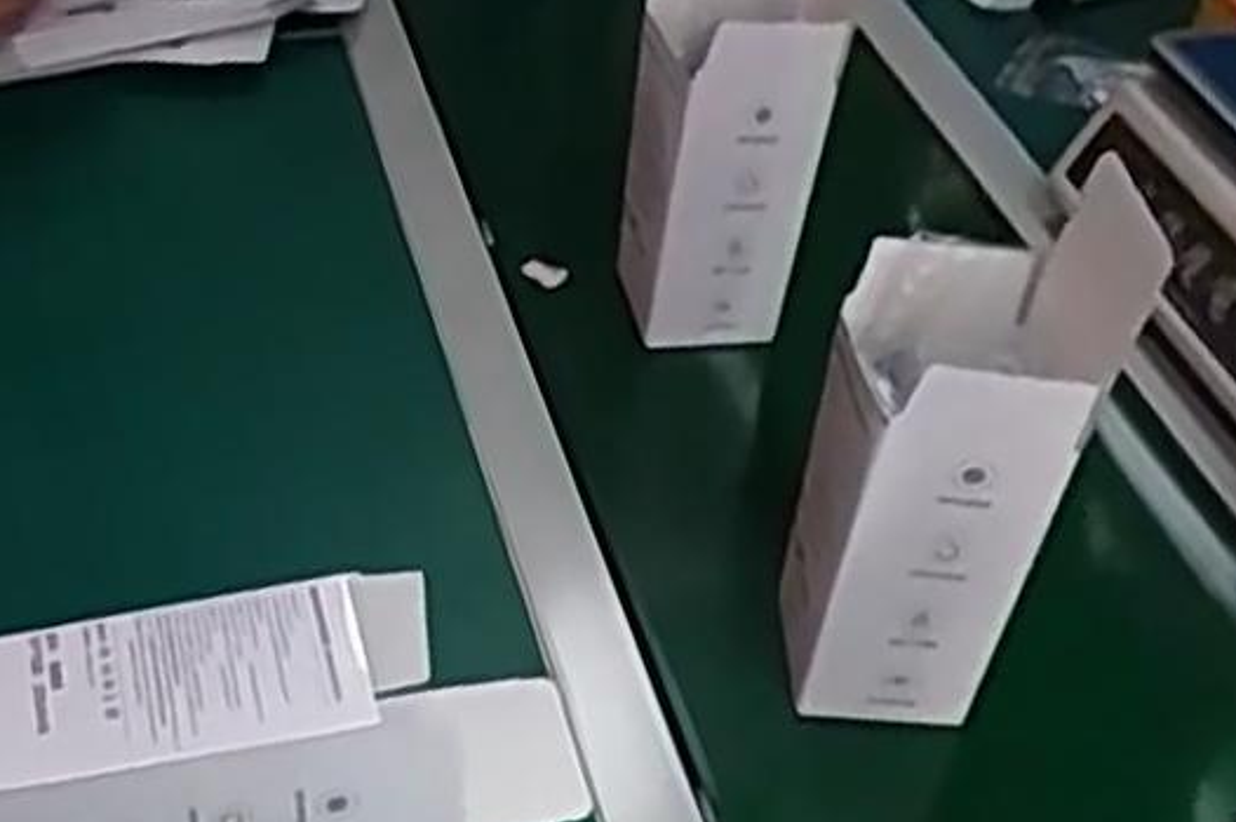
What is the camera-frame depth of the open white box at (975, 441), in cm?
65.0
